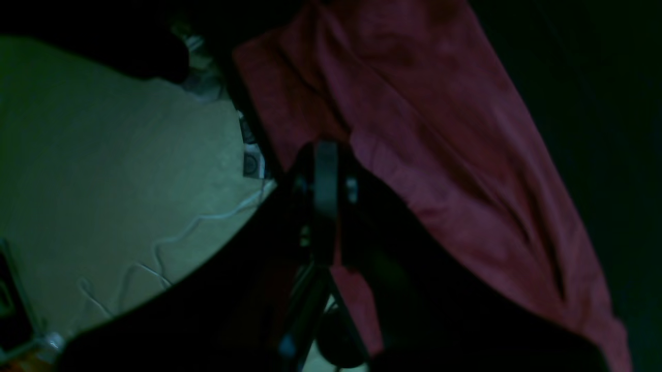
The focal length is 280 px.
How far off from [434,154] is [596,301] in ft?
0.542

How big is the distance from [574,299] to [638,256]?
5.5 centimetres

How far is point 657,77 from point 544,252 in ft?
0.468

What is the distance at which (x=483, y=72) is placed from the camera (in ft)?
0.667

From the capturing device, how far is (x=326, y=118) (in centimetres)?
22.2

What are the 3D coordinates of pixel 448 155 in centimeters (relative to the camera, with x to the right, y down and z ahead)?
(8.7, -2.3, 21.1)

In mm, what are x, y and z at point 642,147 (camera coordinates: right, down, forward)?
(220, -27, 197)

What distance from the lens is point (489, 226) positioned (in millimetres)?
215

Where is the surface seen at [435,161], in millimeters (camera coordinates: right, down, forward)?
(78, -18, 213)

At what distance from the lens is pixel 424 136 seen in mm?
211

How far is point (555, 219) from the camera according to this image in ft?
0.679

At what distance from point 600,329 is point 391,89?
241 millimetres

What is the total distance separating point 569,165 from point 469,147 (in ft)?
0.236

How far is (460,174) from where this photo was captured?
0.212m

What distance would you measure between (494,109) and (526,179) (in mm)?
56

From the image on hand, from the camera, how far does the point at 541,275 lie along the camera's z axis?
8.38 inches

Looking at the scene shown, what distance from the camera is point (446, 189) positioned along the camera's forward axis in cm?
21.5

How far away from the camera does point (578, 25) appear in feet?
0.639
